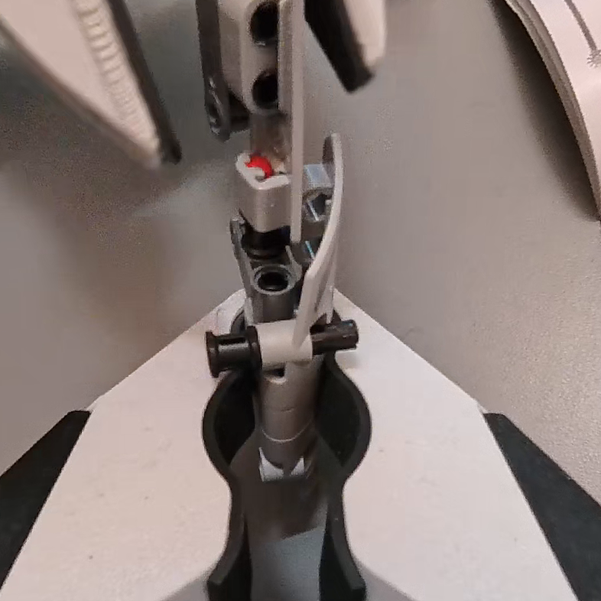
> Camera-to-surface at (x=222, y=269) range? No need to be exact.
Estimated at 0.18 m.
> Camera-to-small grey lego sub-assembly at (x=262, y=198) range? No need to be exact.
Estimated at 0.09 m.
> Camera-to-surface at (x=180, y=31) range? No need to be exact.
Estimated at 0.23 m.
